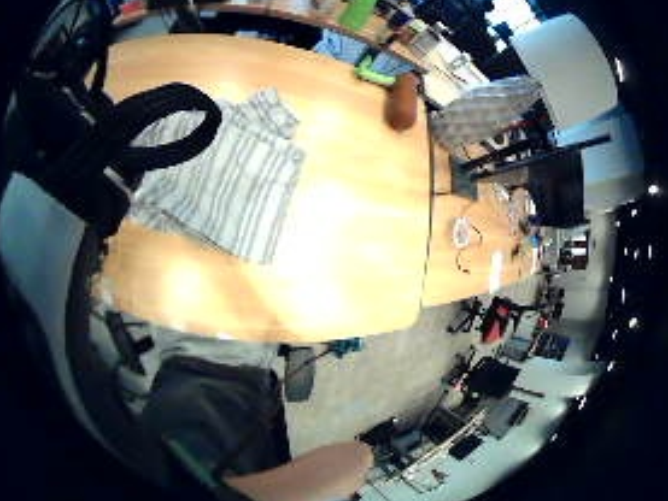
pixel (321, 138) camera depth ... 37.8cm
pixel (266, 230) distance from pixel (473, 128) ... 67.5cm
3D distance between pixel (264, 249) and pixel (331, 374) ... 142.8cm
